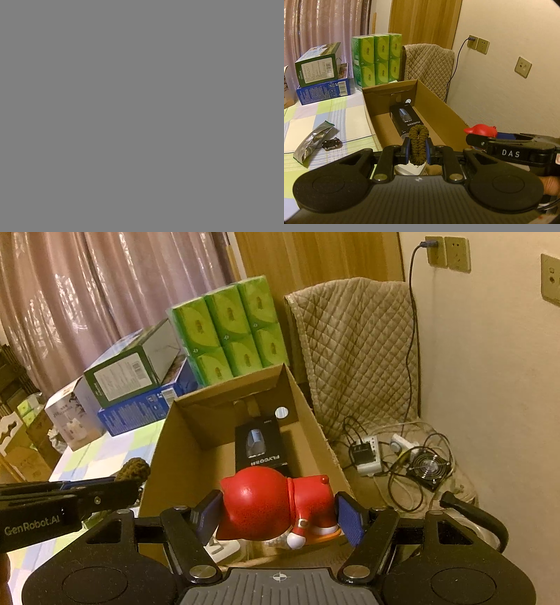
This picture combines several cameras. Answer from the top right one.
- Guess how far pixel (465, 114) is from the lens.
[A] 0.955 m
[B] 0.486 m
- A
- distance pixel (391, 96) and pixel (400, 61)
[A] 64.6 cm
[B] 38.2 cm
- B
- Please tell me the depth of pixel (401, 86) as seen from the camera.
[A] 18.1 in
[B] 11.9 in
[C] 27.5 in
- A
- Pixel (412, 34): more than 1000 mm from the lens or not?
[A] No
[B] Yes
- A
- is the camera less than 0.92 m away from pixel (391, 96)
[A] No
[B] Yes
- B
